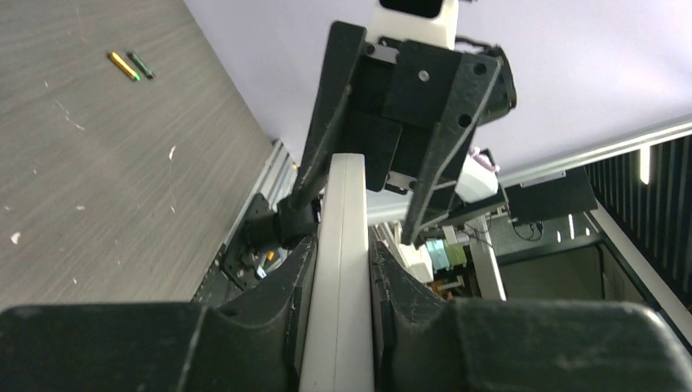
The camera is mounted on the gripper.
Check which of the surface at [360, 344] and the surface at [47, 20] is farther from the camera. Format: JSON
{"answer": "surface at [47, 20]"}
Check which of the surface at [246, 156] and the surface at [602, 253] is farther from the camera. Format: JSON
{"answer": "surface at [602, 253]"}
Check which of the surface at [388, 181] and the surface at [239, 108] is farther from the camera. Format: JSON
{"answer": "surface at [239, 108]"}
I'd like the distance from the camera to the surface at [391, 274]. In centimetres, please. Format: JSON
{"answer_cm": 9.7}
